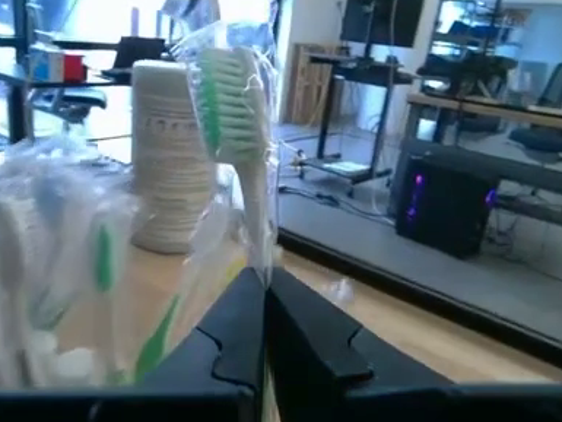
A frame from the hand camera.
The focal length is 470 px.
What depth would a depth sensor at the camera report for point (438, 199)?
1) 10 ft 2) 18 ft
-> 1
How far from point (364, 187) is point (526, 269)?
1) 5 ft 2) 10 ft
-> 1
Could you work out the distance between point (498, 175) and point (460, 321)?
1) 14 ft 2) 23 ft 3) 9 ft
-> 3
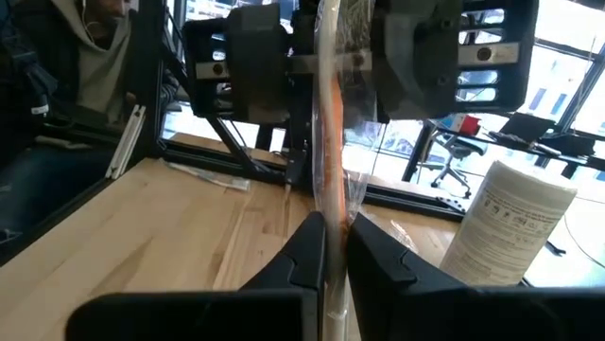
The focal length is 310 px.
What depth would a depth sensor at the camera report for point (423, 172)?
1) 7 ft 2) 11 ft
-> 2
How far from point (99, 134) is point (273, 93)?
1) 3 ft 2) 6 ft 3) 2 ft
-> 3
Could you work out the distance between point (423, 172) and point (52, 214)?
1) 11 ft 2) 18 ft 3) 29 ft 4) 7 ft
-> 1
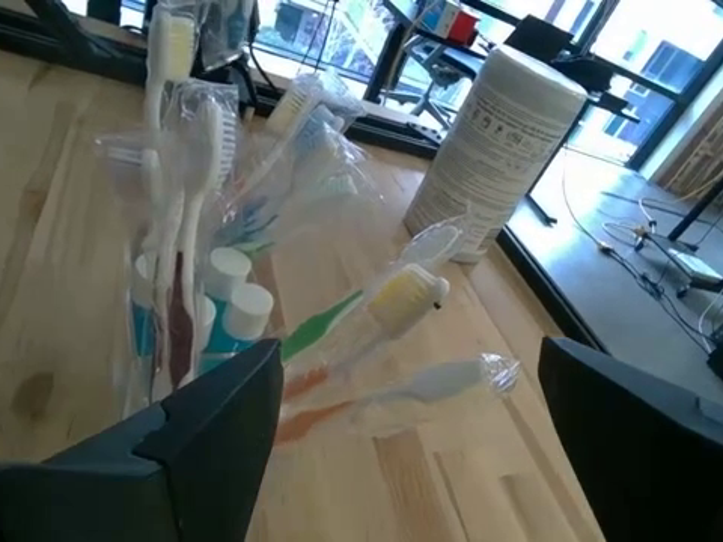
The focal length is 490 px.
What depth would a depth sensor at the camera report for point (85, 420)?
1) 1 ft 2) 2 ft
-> 1
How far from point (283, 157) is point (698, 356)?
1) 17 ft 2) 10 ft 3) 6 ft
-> 2
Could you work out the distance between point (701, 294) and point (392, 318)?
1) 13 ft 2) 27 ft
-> 1
